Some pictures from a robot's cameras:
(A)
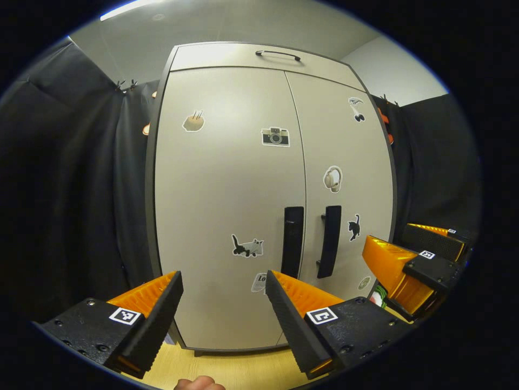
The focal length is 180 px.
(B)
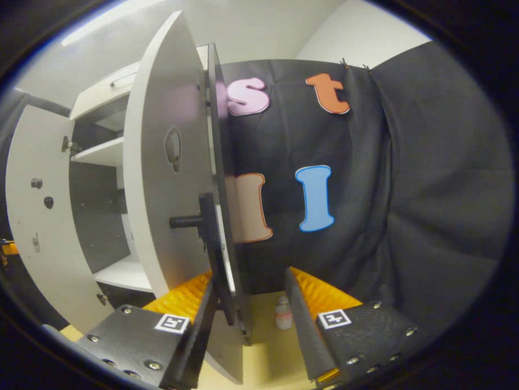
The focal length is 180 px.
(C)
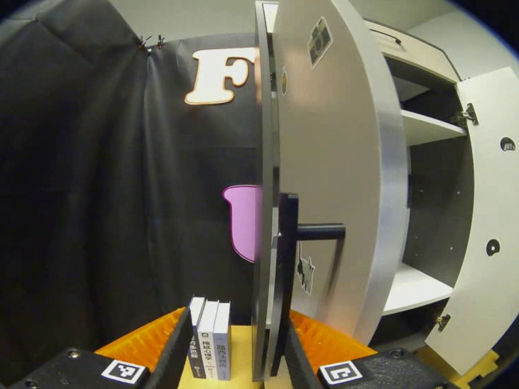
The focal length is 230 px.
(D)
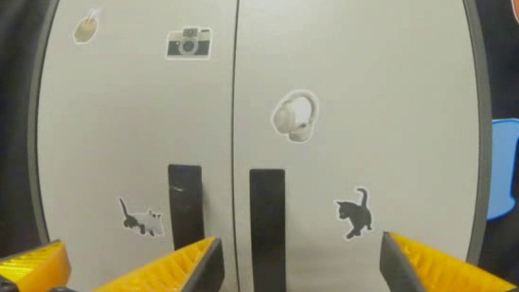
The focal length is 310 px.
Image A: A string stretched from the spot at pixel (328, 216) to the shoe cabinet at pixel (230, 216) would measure 15.0 centimetres.
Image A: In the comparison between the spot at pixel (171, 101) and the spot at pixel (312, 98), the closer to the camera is the spot at pixel (171, 101).
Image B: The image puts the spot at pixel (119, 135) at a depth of 33.3 centimetres.
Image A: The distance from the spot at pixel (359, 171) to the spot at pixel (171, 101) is 39.2 centimetres.
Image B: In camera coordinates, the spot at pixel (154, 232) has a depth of 6.6 centimetres.
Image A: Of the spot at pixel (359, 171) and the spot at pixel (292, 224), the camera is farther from the spot at pixel (359, 171).
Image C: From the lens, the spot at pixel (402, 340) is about 40.9 centimetres away.
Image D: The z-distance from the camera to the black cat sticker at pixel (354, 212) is 27.8 centimetres.
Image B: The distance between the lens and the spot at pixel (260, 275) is 46.1 centimetres.
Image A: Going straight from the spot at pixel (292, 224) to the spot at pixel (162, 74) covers 40.6 centimetres.
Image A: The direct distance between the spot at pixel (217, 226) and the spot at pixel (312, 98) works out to 33.6 centimetres.
